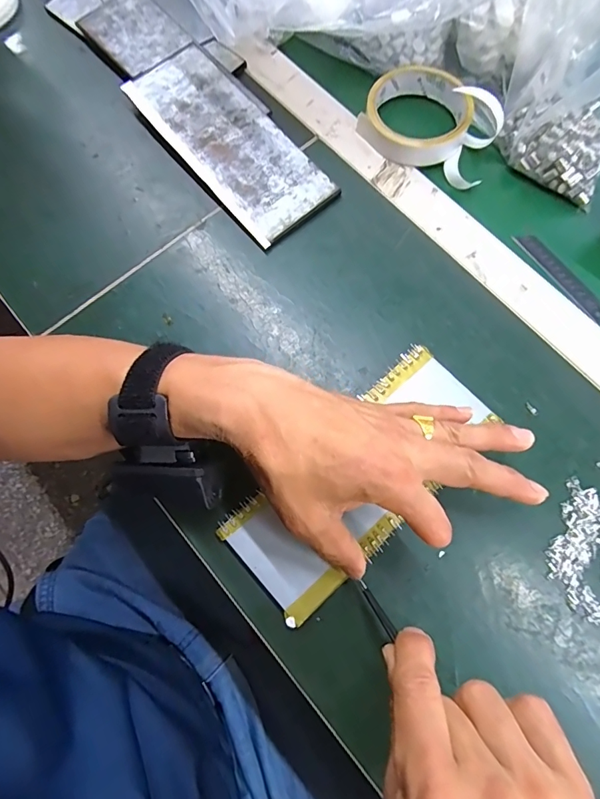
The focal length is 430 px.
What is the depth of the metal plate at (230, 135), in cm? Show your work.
Edges: (159, 64), (302, 220)
Physical span ≈ 18.5 cm
Span in pixels = √((302 − 159)² + (220 − 64)²) = 212 px
Distance from the camera = focal length × physical span ÷ span in pixels = 430 × 18.5 ÷ 212 = 37.5 cm
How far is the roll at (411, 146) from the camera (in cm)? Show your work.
Edges: (358, 116), (473, 116)
Physical span ≈ 10.1 cm
Span in pixels = 473 − 358 = 115 px
Distance from the camera = focal length × physical span ÷ span in pixels = 430 × 10.1 ÷ 115 = 37.8 cm
